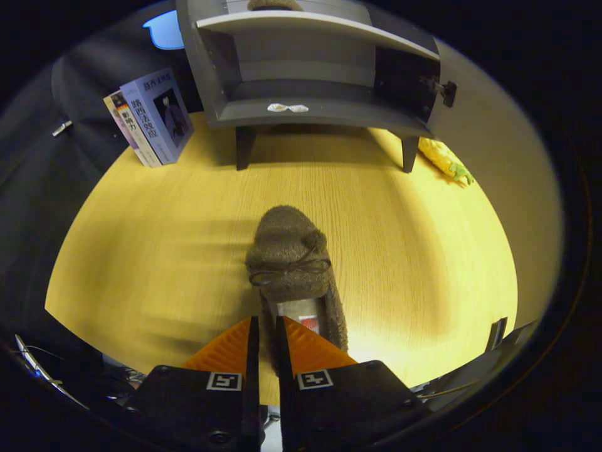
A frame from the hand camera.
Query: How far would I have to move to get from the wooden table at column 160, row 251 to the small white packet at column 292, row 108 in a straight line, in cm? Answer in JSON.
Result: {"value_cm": 30.7}
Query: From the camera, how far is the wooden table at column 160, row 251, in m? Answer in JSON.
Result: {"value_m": 0.247}
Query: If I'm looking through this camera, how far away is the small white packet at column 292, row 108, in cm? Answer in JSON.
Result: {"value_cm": 24.9}
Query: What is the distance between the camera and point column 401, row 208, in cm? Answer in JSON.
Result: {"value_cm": 32.4}
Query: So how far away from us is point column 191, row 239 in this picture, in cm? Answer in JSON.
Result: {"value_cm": 26.2}
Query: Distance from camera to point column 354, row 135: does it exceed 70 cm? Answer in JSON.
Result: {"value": false}
